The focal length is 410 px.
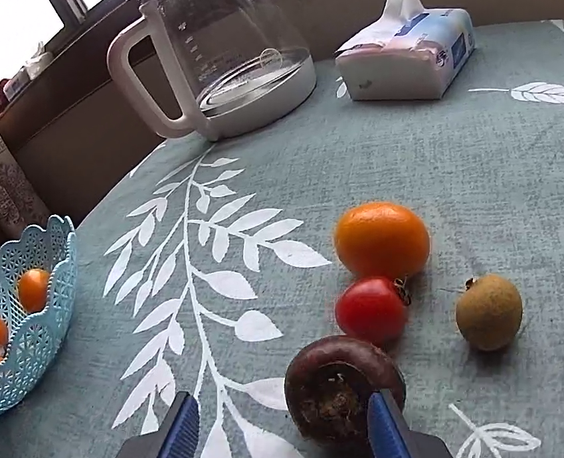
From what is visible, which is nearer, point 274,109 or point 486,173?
point 486,173

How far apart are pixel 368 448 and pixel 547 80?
0.993 feet

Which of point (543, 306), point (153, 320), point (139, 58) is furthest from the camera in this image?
point (139, 58)

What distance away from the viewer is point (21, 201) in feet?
2.82

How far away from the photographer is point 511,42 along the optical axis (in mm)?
340

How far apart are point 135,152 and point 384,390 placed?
0.79 m

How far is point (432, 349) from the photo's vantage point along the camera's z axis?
14.9 centimetres

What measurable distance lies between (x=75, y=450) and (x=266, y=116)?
13.47 inches

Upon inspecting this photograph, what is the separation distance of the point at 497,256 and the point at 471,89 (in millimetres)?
187

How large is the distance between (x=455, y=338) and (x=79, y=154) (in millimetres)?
900

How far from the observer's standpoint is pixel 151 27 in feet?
1.16

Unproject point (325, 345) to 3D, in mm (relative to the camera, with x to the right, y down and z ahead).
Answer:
(15, 40, 136)

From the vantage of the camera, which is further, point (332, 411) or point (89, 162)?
point (89, 162)

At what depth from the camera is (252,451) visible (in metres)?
0.15

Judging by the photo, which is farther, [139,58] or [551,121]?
[139,58]

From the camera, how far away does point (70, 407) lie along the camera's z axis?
211 mm

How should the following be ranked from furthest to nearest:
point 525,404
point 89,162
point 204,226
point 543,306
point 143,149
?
1. point 89,162
2. point 143,149
3. point 204,226
4. point 543,306
5. point 525,404

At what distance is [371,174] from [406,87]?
117 millimetres

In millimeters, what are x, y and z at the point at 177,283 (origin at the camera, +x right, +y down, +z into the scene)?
(-67, 34, 256)

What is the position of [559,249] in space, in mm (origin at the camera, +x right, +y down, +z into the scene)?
(124, 4, 153)

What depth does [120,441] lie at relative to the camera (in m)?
0.17

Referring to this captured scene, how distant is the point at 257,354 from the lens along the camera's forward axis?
0.18 m

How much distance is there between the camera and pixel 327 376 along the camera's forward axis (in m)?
0.13
